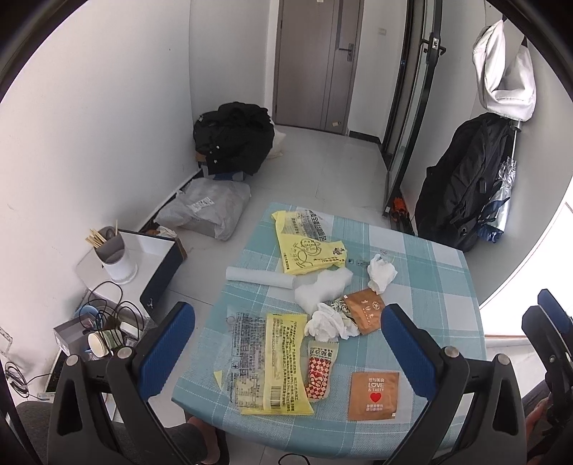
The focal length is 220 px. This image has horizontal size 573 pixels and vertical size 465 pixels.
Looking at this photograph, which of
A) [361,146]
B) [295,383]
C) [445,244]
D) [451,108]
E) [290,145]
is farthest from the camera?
[361,146]

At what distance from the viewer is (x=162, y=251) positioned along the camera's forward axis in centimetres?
69.5

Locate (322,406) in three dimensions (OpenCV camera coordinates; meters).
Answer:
(0.042, 0.184, 0.198)

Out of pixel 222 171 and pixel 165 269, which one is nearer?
pixel 165 269

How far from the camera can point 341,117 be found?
208.2 cm

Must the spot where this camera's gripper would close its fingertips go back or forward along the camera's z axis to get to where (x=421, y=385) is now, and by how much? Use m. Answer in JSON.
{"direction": "back", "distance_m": 0.072}

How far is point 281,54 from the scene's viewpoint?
5.573ft

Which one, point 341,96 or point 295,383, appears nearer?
point 295,383

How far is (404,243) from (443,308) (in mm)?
151

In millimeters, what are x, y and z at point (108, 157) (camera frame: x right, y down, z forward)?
(-662, -323, 580)

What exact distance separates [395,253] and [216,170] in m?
0.99

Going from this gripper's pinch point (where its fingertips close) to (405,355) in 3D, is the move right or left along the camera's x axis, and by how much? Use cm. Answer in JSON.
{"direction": "right", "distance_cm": 5.1}

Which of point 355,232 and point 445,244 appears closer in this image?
point 355,232

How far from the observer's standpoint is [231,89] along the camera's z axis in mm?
1328

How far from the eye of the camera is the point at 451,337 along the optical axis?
0.25 metres

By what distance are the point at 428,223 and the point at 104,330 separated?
1027 millimetres

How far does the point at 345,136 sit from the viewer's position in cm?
216.9

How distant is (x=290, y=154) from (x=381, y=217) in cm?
89.6

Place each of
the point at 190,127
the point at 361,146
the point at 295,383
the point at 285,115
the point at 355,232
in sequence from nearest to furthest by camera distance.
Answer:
the point at 295,383
the point at 355,232
the point at 190,127
the point at 361,146
the point at 285,115

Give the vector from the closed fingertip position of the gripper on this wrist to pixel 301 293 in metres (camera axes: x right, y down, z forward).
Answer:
(0.021, 0.028, 0.147)

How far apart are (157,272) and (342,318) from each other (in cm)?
53.7

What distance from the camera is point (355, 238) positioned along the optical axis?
387mm

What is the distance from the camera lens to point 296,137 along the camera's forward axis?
1981 mm

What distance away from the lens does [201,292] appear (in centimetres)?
75.6

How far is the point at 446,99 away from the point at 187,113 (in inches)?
50.53

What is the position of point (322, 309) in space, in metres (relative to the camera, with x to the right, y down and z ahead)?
(0.045, 0.080, 0.260)

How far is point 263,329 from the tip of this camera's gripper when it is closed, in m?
0.15
